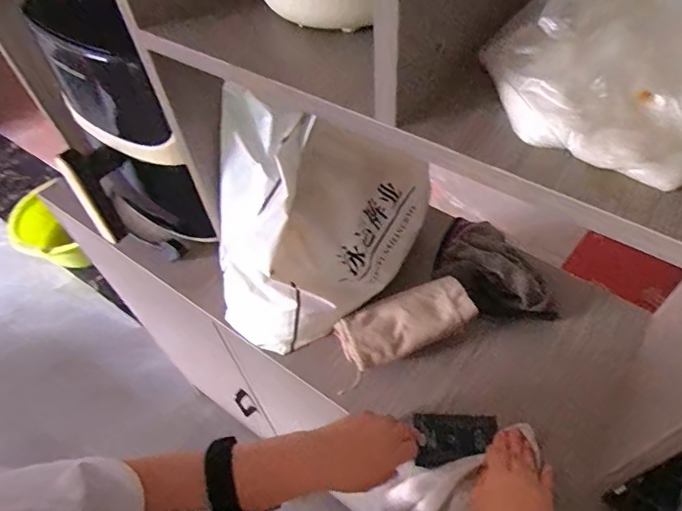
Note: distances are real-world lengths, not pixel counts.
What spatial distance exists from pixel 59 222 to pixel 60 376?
1.682 ft

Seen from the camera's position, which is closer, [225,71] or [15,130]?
[225,71]

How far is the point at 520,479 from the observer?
1.512 feet

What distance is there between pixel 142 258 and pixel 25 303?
3.935 ft

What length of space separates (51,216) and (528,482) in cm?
165.8

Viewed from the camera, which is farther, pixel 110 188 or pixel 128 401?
pixel 128 401

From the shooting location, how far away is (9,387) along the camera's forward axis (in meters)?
1.638

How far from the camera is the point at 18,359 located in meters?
1.639

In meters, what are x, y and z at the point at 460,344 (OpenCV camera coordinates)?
(0.156, 0.117, 0.606)

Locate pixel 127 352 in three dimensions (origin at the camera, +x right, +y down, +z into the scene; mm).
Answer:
(-707, 325, 1649)

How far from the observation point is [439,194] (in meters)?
1.911

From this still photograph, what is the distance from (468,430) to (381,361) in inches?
5.09

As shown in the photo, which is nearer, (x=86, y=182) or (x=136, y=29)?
(x=136, y=29)

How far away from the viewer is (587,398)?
0.551 m

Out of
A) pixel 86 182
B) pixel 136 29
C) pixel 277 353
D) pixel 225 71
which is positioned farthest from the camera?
pixel 86 182

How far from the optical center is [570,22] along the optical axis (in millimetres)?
282

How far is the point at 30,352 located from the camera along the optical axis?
1646 mm

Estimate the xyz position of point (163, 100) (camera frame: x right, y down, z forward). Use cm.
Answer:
(-18.1, -16.0, 51.2)

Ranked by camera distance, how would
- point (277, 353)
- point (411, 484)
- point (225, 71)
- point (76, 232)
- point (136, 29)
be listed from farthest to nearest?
point (76, 232), point (277, 353), point (411, 484), point (225, 71), point (136, 29)

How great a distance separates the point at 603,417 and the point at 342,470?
0.319 m

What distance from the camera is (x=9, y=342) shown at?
5.368 feet

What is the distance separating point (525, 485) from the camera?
0.460m

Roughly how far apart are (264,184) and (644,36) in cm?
39.1
